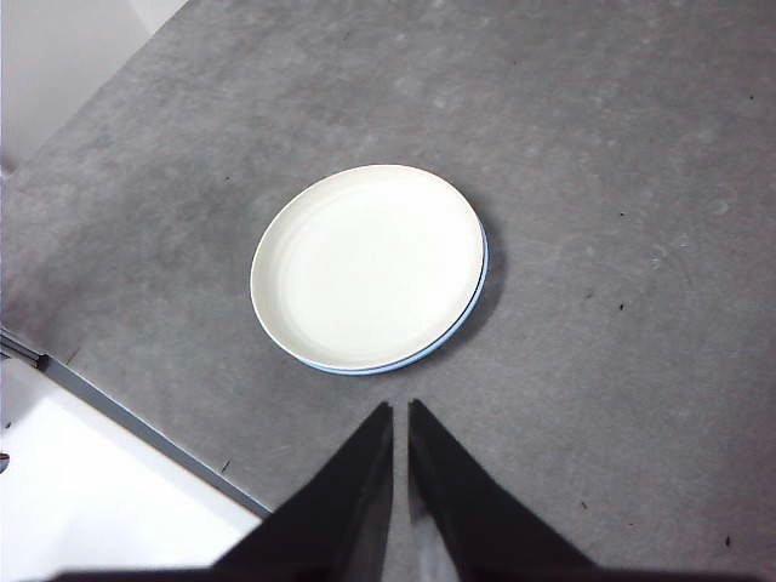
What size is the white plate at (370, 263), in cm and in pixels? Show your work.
Real size: about 19.8 cm
Opposite edges: (287, 351), (451, 186)
Size in the image = sqrt((451 - 287)^2 + (351 - 186)^2) = 233 px
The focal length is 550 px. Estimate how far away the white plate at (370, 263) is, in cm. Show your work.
Distance = focal length * real size / size in the image = 550 * 19.8 / 233 = 46.7 cm
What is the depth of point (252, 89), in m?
0.687
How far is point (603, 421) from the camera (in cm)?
37.4
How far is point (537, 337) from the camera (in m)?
0.416
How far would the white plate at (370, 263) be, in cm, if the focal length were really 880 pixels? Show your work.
Distance = focal length * real size / size in the image = 880 * 19.8 / 233 = 74.8 cm
